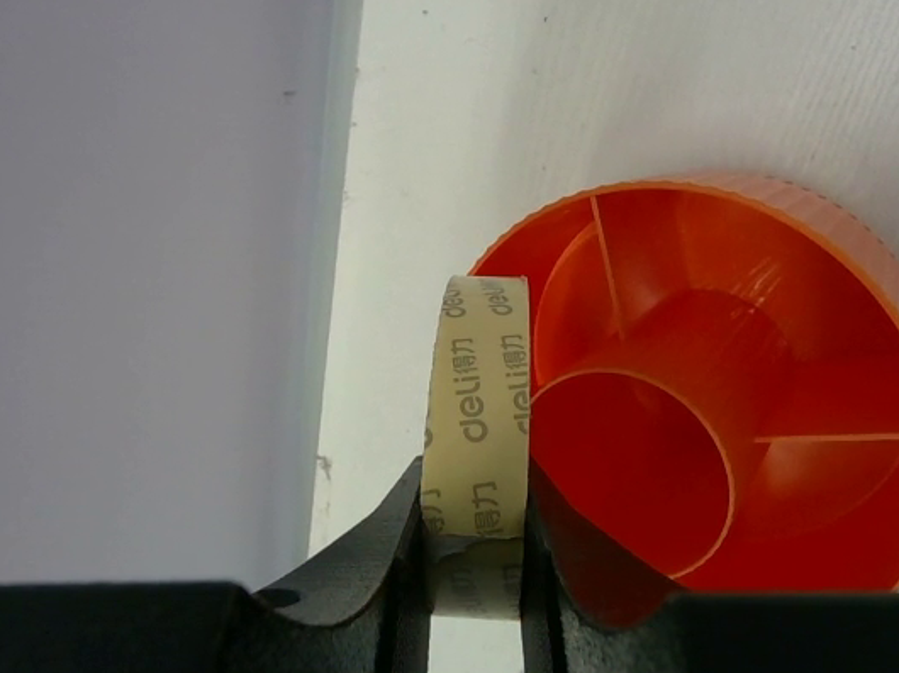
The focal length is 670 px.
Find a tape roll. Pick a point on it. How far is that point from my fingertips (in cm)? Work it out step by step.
Where the fingertips would meet: pixel (476, 460), depth ~ 14.9 cm
Tape roll: pixel (479, 387), depth ~ 12.4 cm
Forward = object depth - fingertip depth = 12.4 - 14.9 = -2.5 cm
Right of the fingertips ~ 0.1 cm
Down from the fingertips ~ -1.7 cm
Distance = sqrt(forward**2 + right**2 + down**2) = sqrt((-2.5)**2 + 0.1**2 + (-1.7)**2) = 3.0 cm
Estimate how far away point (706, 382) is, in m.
0.174
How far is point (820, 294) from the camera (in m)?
0.216
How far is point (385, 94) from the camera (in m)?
0.317
